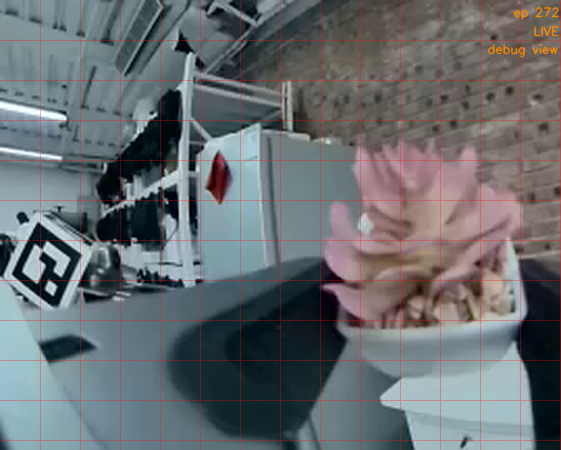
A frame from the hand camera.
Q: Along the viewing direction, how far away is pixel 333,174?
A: 1.3 metres
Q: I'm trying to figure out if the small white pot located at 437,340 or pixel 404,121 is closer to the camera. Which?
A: The small white pot located at 437,340
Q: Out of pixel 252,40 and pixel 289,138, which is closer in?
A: Pixel 289,138
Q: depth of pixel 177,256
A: 1.7 metres
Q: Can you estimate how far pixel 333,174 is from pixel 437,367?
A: 1.2 metres
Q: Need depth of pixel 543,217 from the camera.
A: 0.8 metres
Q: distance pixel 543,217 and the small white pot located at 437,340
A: 1.1 metres
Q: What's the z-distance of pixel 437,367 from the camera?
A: 0.1 metres
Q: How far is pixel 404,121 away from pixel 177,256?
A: 1.2 metres
